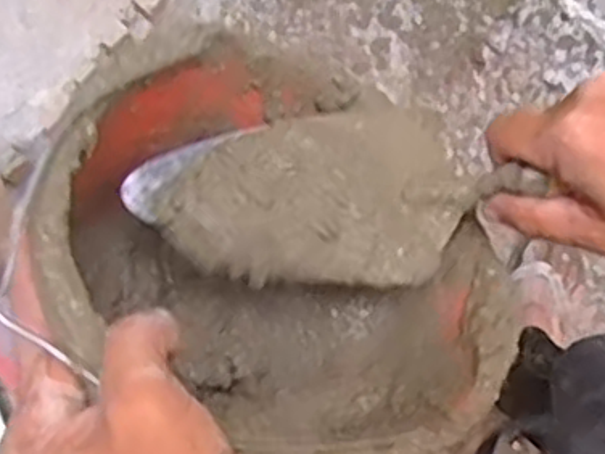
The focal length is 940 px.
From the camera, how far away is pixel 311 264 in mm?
450

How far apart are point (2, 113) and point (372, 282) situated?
3.187 feet

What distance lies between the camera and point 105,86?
399 mm

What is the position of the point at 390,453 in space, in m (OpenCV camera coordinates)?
(0.036, 0.092, 0.384)

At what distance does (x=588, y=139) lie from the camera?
419 mm

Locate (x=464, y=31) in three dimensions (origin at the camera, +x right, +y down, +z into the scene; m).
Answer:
(0.238, -0.288, 1.431)

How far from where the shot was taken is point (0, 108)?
51.31 inches

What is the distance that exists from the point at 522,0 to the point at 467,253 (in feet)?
3.258

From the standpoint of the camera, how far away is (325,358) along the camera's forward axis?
527mm

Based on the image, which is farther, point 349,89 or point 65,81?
point 65,81

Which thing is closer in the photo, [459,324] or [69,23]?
[459,324]

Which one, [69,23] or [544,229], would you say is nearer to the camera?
[544,229]

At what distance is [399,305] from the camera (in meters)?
0.530

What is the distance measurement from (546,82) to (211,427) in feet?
3.949

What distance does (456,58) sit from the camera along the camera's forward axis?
4.701ft

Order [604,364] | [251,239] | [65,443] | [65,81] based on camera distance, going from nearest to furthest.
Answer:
[65,443], [251,239], [604,364], [65,81]

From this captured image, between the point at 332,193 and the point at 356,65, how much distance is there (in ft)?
3.349

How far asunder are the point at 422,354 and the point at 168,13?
102.3 cm

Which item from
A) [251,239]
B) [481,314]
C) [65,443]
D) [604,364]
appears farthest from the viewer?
[604,364]

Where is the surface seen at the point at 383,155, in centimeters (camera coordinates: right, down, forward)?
(4.1, -3.6, 48.2)

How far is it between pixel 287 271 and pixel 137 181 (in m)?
0.086

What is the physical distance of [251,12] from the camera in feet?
4.854

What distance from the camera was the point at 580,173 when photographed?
1.382 ft
